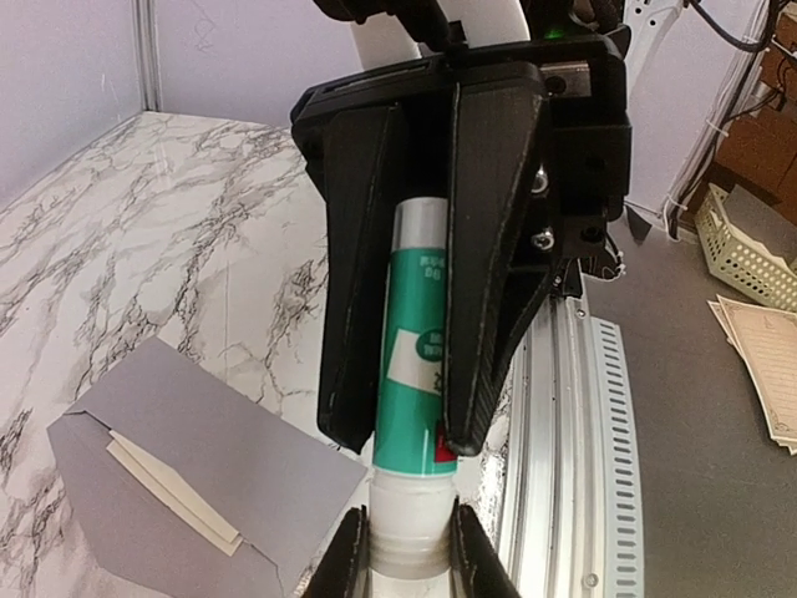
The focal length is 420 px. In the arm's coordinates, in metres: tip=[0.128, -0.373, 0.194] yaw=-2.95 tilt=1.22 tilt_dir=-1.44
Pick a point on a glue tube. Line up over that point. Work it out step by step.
Glue tube: at (414, 492)
Going straight down, the gripper lands at: (410, 526)
Offset right in the image ≈ -0.003 m
Offset up in the image ≈ 0.002 m
Image right, in the arm's axes = (cos(yaw), sin(yaw)) = (cos(-2.95), sin(-2.95)) = (-0.982, -0.190)
Image up, in the arm's axes = (-sin(yaw), cos(yaw)) = (0.190, -0.982)
Move = offset right · image right + offset up · image up = -0.003 · (-0.982, -0.190) + 0.002 · (0.190, -0.982) = (0.003, -0.001) m
Goal = tip + move = (0.128, -0.373) + (0.003, -0.001) = (0.131, -0.374) m
Distance to move = √(0.003² + (-0.001)²) = 0.003 m
Lined up before moving (within 0.02 m)? 0.003 < 0.02, so yes
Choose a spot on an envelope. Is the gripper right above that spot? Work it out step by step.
Envelope: at (280, 486)
Going straight down, the gripper lands at: (410, 526)
Offset right in the image ≈ -0.058 m
Offset up in the image ≈ 0.070 m
Image right, in the arm's axes = (cos(yaw), sin(yaw)) = (cos(-2.95), sin(-2.95)) = (-0.982, -0.190)
Image up, in the arm's axes = (-sin(yaw), cos(yaw)) = (0.190, -0.982)
Move = offset right · image right + offset up · image up = -0.058 · (-0.982, -0.190) + 0.070 · (0.190, -0.982) = (0.070, -0.058) m
Goal = tip + move = (0.128, -0.373) + (0.070, -0.058) = (0.198, -0.431) m
Distance to move = √(0.070² + (-0.058)²) = 0.091 m
Lined up (within 0.02 m)? 0.091 ≥ 0.02, so no
